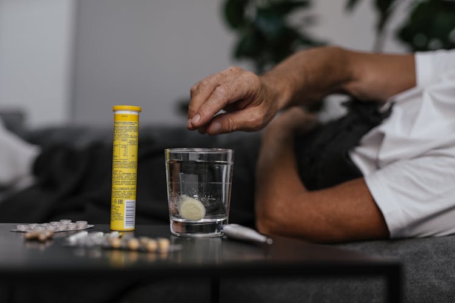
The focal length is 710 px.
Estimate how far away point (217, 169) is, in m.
0.773
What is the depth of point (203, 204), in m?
0.769
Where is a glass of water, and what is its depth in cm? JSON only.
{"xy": [198, 190], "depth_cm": 76.9}
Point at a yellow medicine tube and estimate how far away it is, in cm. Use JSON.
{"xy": [124, 167], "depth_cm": 81.3}
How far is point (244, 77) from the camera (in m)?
0.879
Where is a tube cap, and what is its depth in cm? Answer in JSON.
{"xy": [127, 108], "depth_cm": 80.8}
